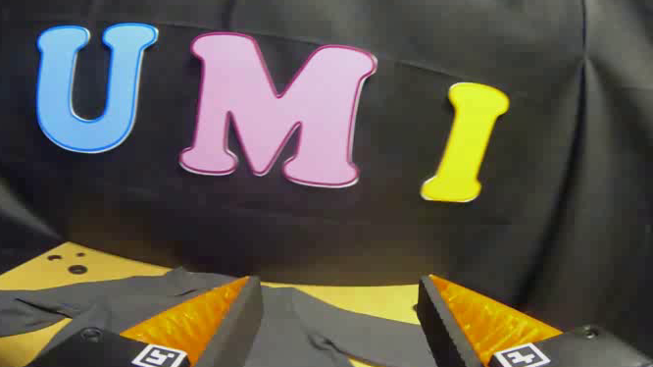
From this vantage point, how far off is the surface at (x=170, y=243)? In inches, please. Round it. Around 26 inches
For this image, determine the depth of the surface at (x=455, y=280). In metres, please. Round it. Around 0.83 metres
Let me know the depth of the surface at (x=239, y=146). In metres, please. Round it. Around 0.56 metres
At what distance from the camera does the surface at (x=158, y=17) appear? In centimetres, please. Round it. Around 45 centimetres
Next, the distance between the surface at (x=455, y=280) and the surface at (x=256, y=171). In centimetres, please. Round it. Around 66 centimetres
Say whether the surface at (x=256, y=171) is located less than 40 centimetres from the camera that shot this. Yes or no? No
